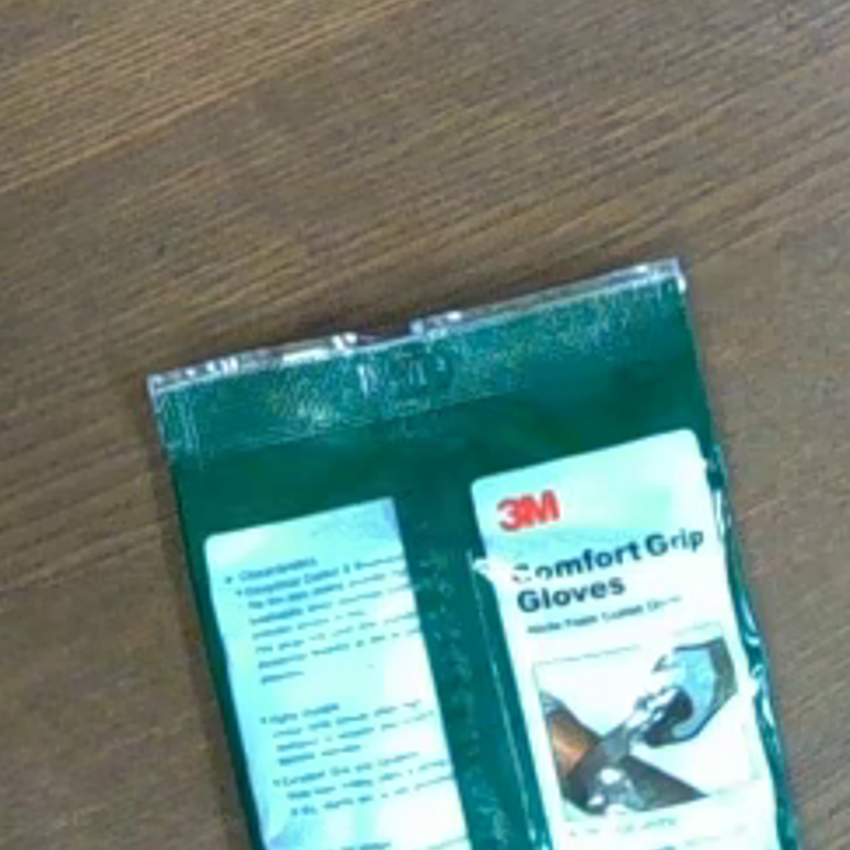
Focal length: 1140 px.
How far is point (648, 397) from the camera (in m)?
0.298
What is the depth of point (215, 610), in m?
0.291
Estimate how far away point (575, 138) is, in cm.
32.0
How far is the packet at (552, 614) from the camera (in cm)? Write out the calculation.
Real span: about 13.6 cm
Edge pixels: (217, 686), (740, 574)
Span in the image = sqrt((740 - 217)^2 + (686 - 574)^2) = 535 px
Distance = focal length * real span / span in the image = 1140 * 13.6 / 535 = 29.0 cm
